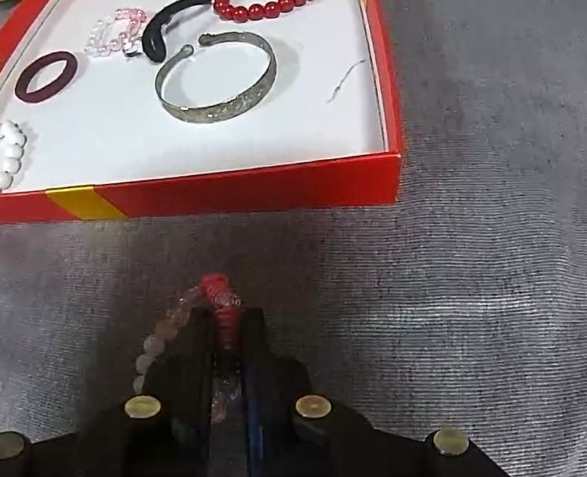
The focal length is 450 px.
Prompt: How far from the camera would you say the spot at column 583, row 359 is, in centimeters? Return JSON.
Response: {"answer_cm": 12.6}

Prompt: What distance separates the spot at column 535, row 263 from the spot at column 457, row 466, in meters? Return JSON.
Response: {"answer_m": 0.103}

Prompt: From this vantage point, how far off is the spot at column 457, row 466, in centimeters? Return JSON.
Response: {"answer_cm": 6.7}

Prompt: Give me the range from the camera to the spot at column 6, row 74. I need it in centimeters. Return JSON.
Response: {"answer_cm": 26.4}

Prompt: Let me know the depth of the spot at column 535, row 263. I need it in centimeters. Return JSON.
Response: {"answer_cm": 14.6}

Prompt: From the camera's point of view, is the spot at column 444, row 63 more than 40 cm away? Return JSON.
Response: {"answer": false}

